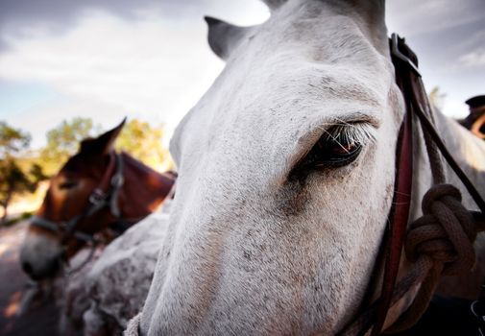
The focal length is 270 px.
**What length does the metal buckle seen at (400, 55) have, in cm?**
Probably 6.8 cm.

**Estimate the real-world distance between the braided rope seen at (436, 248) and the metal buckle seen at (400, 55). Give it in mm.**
Around 252 mm.

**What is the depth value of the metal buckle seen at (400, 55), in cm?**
Somewhere near 36.2 cm.

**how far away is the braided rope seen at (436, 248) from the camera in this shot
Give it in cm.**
Maybe 30.5 cm.

